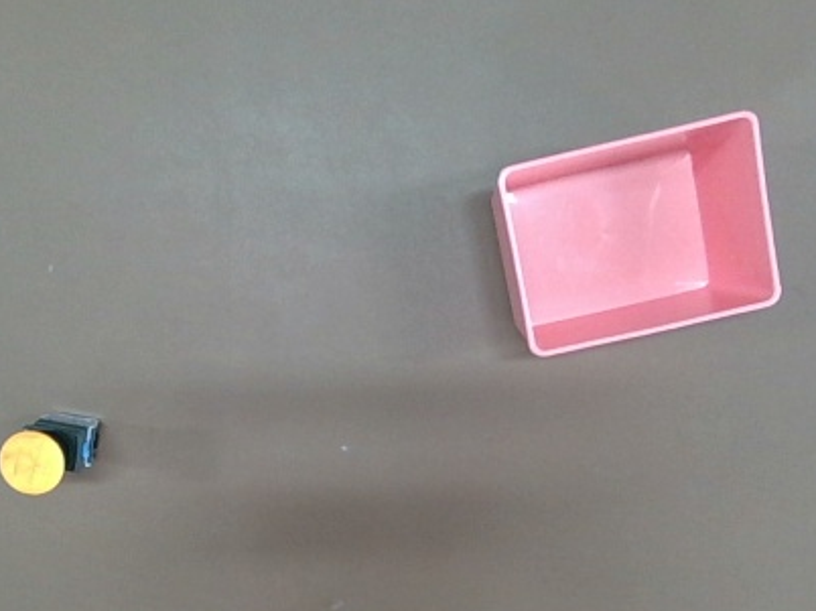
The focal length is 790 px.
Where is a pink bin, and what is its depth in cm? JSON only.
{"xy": [632, 238], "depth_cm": 50.6}
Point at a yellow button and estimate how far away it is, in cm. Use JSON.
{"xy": [31, 461], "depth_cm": 46.4}
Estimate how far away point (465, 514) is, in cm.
54.2
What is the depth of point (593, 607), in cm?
55.0
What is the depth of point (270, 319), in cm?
52.3
